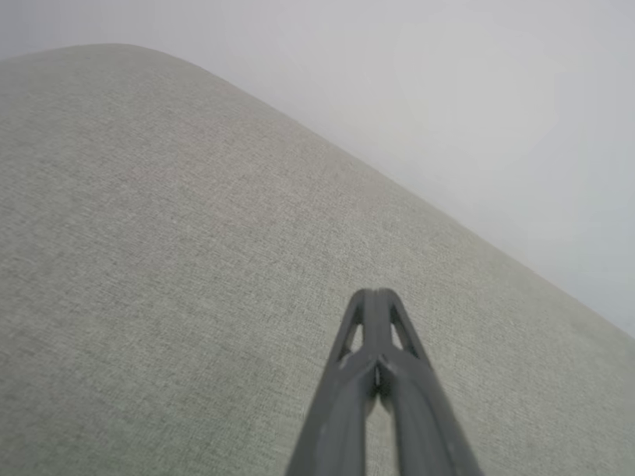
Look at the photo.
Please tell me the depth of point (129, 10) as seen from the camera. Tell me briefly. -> The camera is 0.564m from point (129, 10).
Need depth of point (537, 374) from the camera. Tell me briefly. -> I'd estimate 0.275m.
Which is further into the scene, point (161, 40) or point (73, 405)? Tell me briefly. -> Probably point (161, 40).
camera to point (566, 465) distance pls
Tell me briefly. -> The camera is 0.223m from point (566, 465).
